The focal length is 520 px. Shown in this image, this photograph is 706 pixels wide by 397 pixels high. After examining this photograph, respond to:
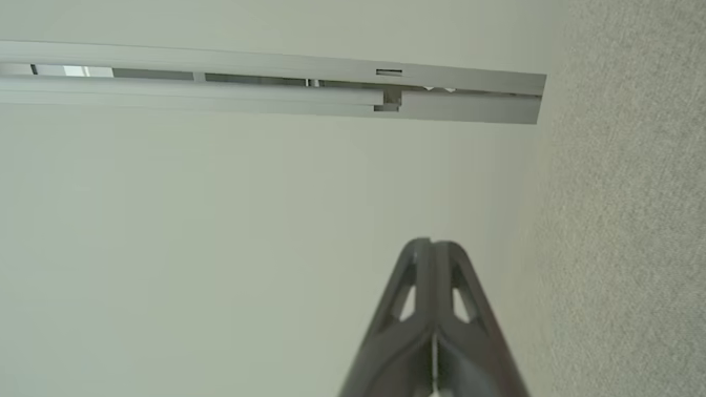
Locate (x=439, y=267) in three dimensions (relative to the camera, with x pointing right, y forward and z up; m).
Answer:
(0.016, 0.092, -0.012)

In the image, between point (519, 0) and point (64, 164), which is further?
point (64, 164)

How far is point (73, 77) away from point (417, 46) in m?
0.313

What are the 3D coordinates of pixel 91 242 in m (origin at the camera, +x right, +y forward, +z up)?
(-0.276, 0.588, -0.047)

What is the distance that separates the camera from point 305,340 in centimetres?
64.3

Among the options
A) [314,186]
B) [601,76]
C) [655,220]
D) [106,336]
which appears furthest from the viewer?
[106,336]

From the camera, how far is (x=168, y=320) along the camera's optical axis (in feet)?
2.082

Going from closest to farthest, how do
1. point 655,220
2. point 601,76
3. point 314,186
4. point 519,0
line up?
point 655,220
point 601,76
point 519,0
point 314,186

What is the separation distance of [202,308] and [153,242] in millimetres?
98

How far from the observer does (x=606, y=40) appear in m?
0.285

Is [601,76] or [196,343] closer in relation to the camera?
[601,76]

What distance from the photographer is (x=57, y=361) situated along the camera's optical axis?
0.670 metres

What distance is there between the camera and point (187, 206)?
0.564 m

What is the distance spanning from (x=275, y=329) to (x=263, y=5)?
0.366 meters

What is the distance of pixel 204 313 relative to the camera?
629mm

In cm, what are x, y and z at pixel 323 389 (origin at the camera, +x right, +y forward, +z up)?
(-3.8, 68.2, -24.9)

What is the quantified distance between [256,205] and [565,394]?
0.358m

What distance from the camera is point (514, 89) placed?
1.612ft

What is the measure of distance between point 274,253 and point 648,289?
0.425 m

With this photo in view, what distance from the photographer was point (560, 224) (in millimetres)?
349

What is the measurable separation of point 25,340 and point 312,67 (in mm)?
485

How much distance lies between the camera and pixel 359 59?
1.590 feet

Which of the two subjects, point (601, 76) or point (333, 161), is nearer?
point (601, 76)
